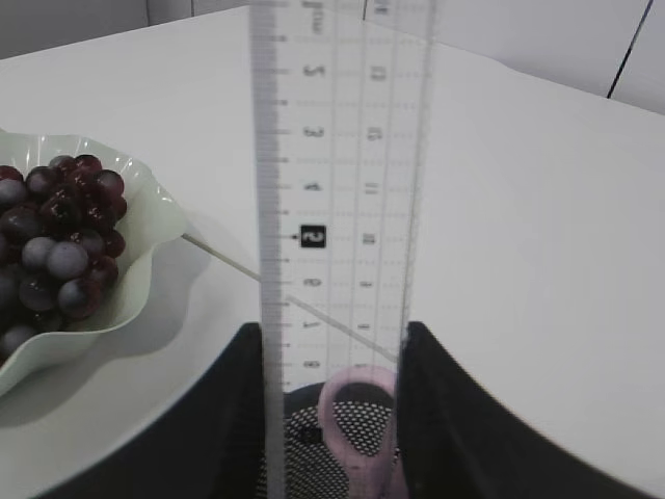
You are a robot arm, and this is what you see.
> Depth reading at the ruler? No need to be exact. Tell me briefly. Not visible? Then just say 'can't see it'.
Looks like 10 cm.
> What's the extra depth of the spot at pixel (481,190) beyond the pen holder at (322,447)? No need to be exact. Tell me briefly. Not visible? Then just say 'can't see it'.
Around 35 cm deeper.
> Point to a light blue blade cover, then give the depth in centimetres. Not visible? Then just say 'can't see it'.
can't see it
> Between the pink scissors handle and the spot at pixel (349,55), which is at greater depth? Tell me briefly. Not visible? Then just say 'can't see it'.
The more distant is the pink scissors handle.
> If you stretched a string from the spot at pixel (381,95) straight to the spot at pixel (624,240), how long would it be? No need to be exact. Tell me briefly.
41 cm or so.
